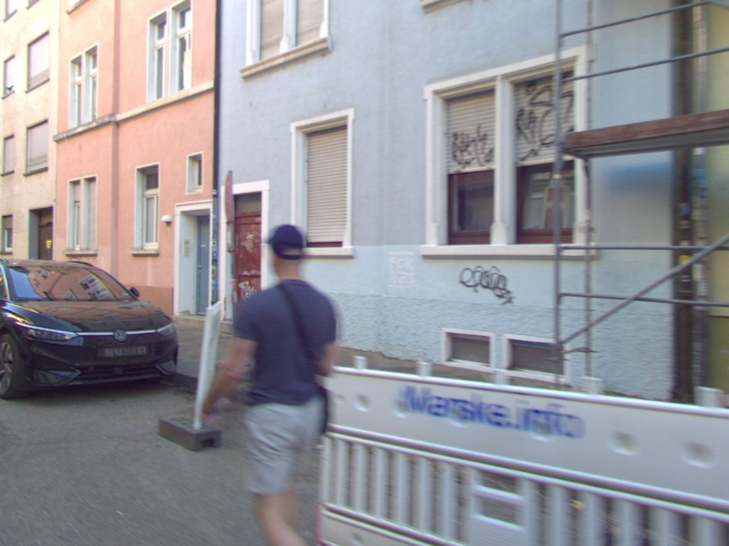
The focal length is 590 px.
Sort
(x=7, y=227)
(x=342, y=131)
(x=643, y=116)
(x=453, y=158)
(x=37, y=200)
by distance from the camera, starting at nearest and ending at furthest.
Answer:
1. (x=643, y=116)
2. (x=453, y=158)
3. (x=342, y=131)
4. (x=37, y=200)
5. (x=7, y=227)

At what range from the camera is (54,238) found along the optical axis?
1847 centimetres

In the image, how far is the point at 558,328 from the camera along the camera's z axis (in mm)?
6567

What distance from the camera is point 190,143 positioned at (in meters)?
12.2

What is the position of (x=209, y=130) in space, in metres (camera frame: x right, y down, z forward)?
(-3.09, -2.79, 11.67)

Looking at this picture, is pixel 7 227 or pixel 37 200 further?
pixel 7 227

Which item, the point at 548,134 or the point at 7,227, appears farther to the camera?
the point at 7,227

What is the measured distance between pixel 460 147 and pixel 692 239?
341cm

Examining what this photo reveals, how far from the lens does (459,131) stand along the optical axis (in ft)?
24.9

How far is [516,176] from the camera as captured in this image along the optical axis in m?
7.04

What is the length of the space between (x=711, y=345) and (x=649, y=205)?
4.65 ft

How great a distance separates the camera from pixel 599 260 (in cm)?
622

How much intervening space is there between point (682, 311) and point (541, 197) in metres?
2.22

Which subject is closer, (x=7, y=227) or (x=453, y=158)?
(x=453, y=158)

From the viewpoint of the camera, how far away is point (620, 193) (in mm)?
6050

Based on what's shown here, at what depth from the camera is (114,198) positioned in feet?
48.0

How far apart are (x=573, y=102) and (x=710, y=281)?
2.22 m

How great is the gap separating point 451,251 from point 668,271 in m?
2.97

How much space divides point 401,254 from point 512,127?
7.37 ft

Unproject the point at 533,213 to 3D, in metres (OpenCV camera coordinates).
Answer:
(2.13, -0.73, 7.36)

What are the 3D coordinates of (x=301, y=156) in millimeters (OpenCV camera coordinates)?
(-1058, -1923, 9861)

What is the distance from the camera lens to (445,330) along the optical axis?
300 inches

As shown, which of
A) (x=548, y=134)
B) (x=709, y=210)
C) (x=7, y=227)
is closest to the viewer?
(x=709, y=210)
